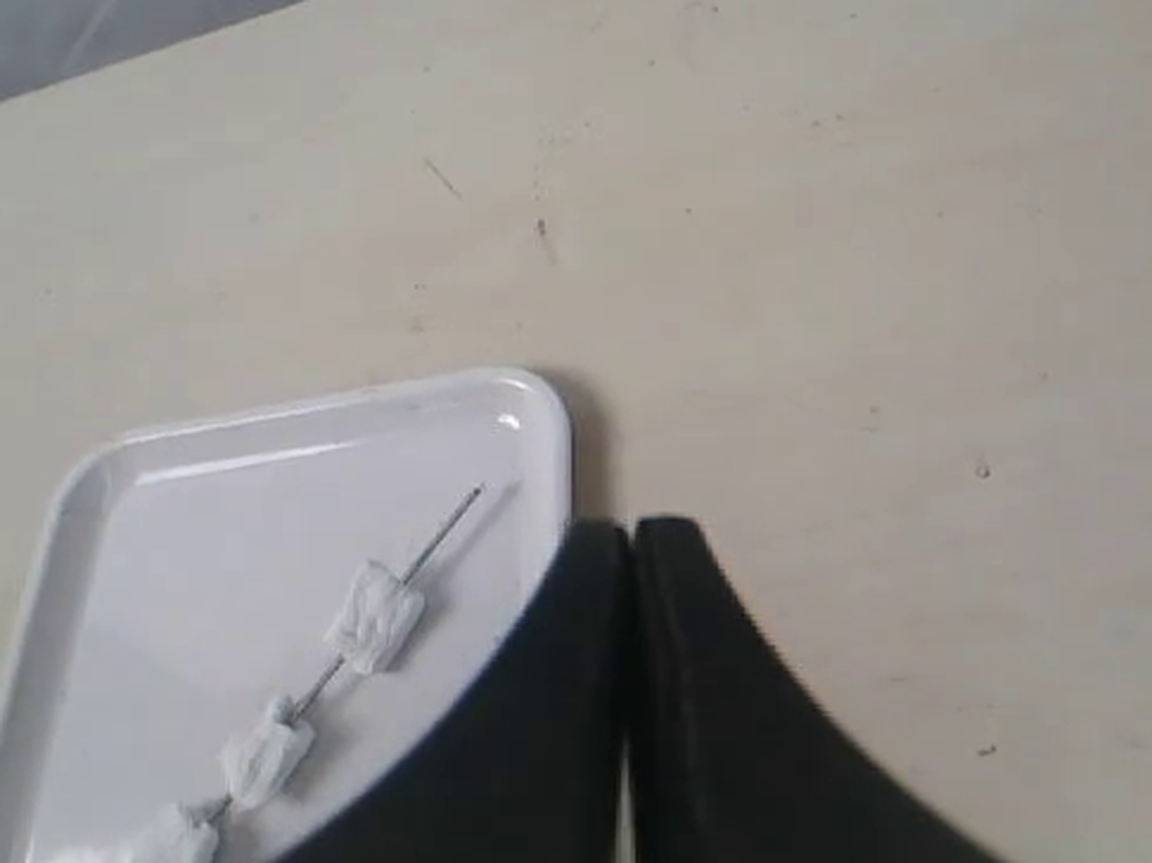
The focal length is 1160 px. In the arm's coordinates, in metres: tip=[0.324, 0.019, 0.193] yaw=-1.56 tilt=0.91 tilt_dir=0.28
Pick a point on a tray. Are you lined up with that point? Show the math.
Tray: pixel (207, 541)
Going straight down, the gripper lands at: (885, 814)
Error right in the image ≈ -0.223 m
Error up in the image ≈ 0.090 m
Image right, in the arm's axes = (cos(yaw), sin(yaw)) = (cos(-1.56), sin(-1.56)) = (0.011, -1.000)
Image up, in the arm's axes = (-sin(yaw), cos(yaw)) = (1.000, 0.011)
Move = error right · image right + error up · image up = -0.223 · (0.011, -1.000) + 0.090 · (1.000, 0.011) = (0.088, 0.224) m
New position = tip + move = (0.324, 0.019) + (0.088, 0.224) = (0.412, 0.243) m
Length of the move = √(0.088² + 0.224²) = 0.241 m
Lined up (within 0.02 m)? 0.241 ≥ 0.02, so no
